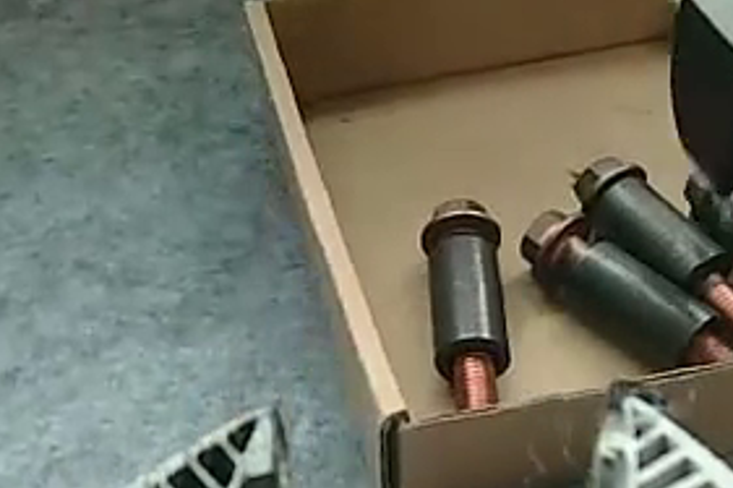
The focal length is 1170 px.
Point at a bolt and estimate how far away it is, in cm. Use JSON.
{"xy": [460, 236], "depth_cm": 29.7}
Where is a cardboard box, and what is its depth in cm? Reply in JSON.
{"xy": [473, 74], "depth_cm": 36.7}
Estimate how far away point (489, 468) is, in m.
0.25
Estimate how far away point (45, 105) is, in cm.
37.2
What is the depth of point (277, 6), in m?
0.34
